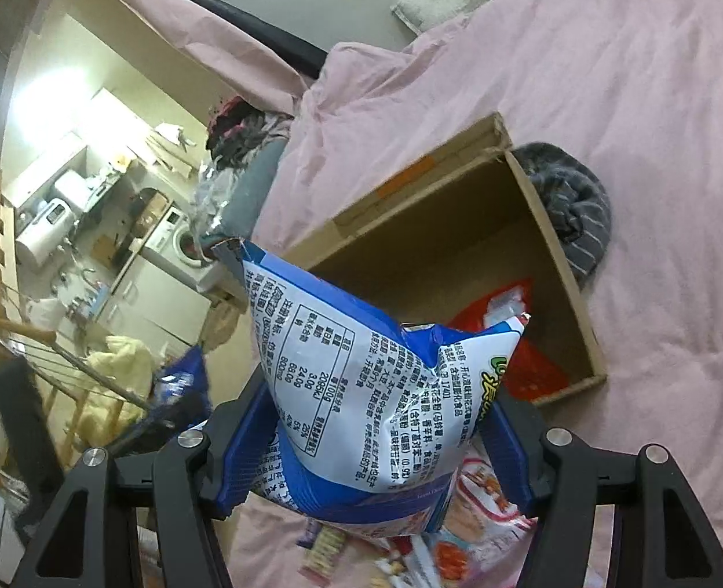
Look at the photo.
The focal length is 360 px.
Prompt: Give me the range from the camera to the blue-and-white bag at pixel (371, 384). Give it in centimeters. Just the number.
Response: 8.3

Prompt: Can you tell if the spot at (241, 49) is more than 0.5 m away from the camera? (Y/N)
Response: Y

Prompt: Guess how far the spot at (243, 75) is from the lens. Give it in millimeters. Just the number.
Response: 957

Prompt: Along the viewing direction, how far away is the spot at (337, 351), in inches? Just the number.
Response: 3.3

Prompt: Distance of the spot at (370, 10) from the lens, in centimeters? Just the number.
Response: 121.3

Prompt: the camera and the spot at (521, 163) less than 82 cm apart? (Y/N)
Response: Y

